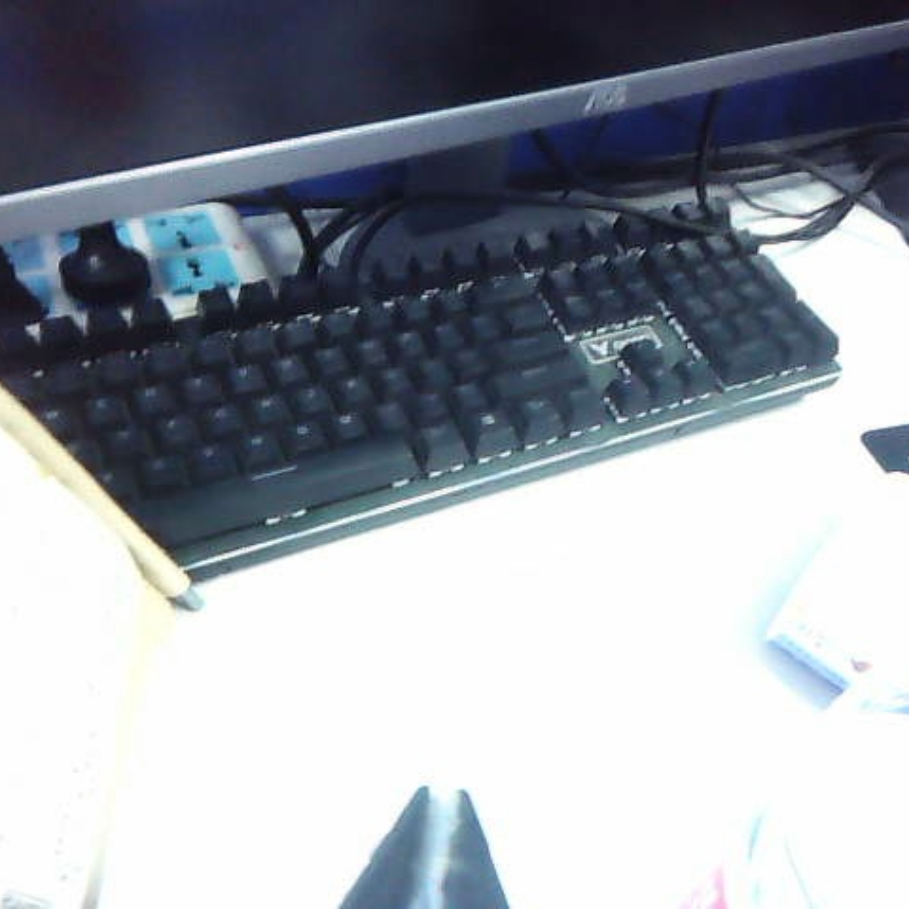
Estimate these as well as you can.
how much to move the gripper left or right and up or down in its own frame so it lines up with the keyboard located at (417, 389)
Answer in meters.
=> The alignment correction needed for the keyboard located at (417, 389) in the gripper frame is 0.043 meters left and 0.084 meters down.
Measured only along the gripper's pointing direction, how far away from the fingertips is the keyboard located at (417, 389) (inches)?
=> Along where the gripper points, the separation between its tips and the keyboard located at (417, 389) is 11.5 inches.
